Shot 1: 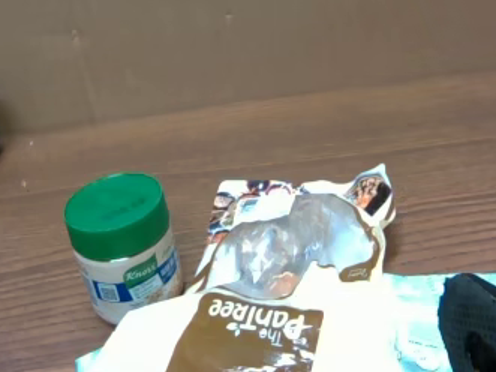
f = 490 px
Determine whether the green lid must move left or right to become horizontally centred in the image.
right
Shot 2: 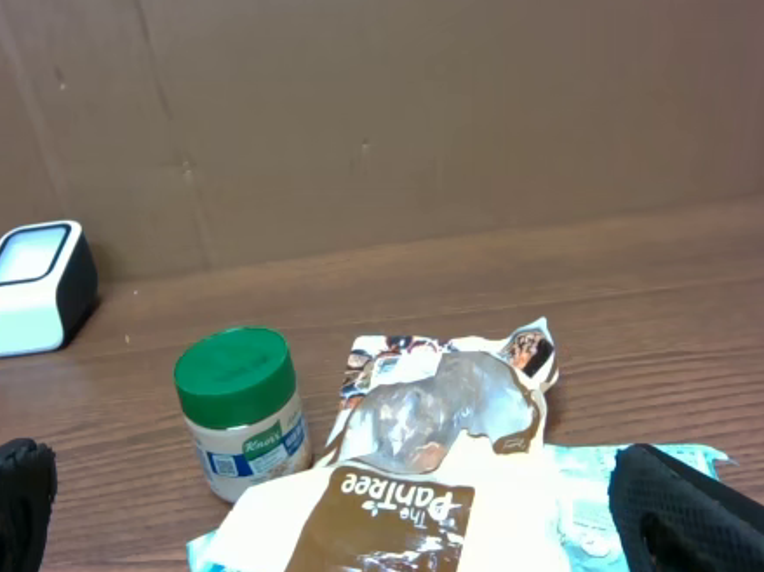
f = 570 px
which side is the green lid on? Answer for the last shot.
left
